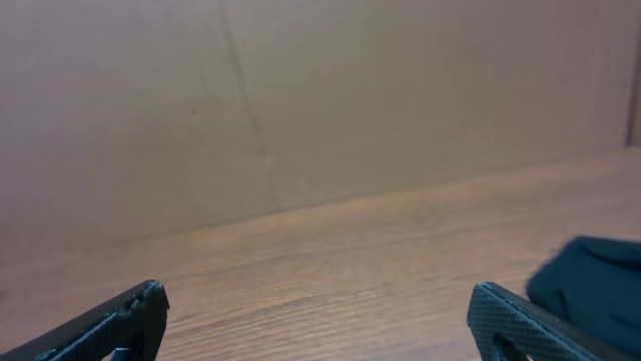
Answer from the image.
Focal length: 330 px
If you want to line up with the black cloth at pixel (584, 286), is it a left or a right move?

Right

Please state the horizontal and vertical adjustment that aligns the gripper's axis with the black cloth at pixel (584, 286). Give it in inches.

Right by 10.6 inches and down by 6.4 inches

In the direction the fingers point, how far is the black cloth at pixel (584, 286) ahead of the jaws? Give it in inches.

7.2 inches

